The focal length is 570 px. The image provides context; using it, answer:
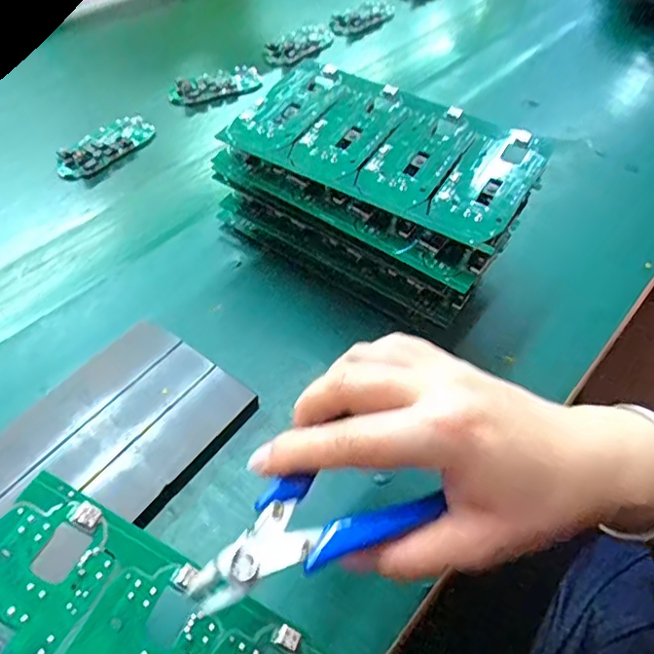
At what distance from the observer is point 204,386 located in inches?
13.69

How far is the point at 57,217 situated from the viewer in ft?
1.53

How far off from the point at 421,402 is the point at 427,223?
135 millimetres

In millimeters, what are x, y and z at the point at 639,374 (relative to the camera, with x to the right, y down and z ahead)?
(590, 89, 1073)

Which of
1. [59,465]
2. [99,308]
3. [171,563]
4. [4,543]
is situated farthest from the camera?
[99,308]

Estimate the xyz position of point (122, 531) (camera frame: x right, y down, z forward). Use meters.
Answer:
(-0.084, 0.084, 0.232)

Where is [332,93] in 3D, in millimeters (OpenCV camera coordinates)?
(4, -158, 385)

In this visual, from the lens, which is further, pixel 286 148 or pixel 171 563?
pixel 286 148

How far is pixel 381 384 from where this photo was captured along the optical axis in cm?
22.9

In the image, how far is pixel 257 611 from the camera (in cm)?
23.9

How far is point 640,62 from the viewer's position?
0.61 metres

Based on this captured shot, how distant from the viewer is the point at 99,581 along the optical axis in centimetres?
21.8

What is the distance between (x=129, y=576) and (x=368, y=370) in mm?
125

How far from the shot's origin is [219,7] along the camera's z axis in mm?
744

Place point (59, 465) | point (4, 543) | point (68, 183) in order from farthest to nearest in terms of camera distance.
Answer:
point (68, 183) > point (59, 465) > point (4, 543)

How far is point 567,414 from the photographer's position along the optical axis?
257mm

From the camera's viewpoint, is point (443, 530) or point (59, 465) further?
point (59, 465)

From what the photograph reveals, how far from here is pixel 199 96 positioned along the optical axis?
1.829ft

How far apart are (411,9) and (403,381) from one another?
626 mm

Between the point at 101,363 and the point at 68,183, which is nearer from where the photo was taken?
the point at 101,363

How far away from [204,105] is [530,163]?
0.34 metres

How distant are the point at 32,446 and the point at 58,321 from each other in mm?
97

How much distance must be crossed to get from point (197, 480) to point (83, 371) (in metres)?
0.10
